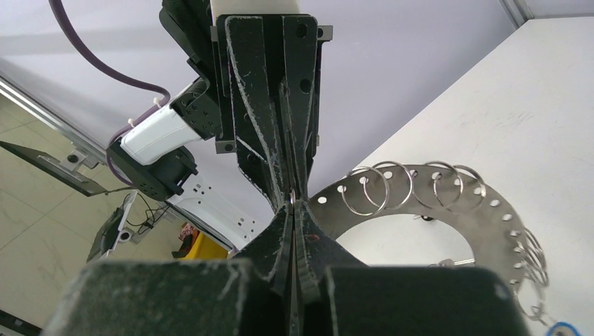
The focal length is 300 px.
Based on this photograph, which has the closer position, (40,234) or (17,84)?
(17,84)

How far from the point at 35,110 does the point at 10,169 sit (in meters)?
2.54

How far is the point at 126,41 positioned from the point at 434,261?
0.80 m

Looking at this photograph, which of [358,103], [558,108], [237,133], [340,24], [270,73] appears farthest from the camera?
[358,103]

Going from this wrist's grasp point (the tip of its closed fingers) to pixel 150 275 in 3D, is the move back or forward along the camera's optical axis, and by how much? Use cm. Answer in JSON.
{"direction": "back", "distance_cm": 11.7}

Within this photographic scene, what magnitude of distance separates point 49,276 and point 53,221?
1.632 ft

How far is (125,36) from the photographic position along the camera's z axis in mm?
708

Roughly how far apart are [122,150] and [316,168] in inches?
21.30

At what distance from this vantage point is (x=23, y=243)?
2.31 m

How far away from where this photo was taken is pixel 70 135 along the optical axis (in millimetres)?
790

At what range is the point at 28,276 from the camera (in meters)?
2.20

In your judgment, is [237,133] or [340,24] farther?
[340,24]

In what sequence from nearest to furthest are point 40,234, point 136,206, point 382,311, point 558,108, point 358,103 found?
1. point 382,311
2. point 558,108
3. point 358,103
4. point 136,206
5. point 40,234

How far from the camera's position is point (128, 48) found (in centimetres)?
72.0

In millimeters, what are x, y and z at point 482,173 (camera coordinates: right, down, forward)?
(307, 6, 498)

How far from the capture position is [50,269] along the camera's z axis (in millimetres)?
2333

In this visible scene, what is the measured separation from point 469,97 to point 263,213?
651 millimetres

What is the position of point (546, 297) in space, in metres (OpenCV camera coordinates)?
(0.269, 0.138, 0.324)

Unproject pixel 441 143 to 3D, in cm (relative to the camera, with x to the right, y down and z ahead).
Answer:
(30.3, -5.8, 63.3)

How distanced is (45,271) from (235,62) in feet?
9.75

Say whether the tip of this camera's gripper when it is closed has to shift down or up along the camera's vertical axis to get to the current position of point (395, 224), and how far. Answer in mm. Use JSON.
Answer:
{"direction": "down", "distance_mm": 85}

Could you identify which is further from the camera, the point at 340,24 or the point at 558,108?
the point at 340,24

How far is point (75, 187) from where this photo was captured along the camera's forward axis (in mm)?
747

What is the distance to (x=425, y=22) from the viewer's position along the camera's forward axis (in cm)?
72.4

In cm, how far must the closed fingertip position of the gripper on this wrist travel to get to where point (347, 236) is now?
53.9

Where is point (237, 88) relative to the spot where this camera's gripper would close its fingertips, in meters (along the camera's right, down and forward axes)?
(-0.038, -0.072, 0.049)

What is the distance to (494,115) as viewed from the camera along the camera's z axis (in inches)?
22.43
